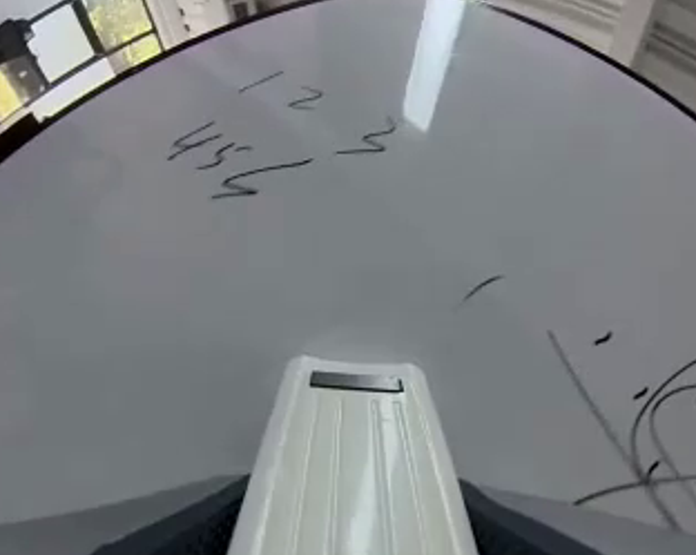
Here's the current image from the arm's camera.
In terms of distance to the camera, which is greater: the digits at (221, 154) or the eraser at (342, 500)? -> digits
What depth does the camera see the spot at (239, 533) at in metres? Leave out the unit. -> 0.064
what depth is the spot at (520, 544) at
(Unit: metres) Leave out the unit. -> 0.056
Give the range difference of the spot at (469, 63) relative to the spot at (507, 128). (Unit: metres) Leave out the unit. -> 0.059
Camera-to-spot at (563, 522) range in metres? Leave out the unit. -> 0.101
Depth check: which is nearer the camera, the spot at (110, 458) or the spot at (85, 179)? -> spot at (110, 458)
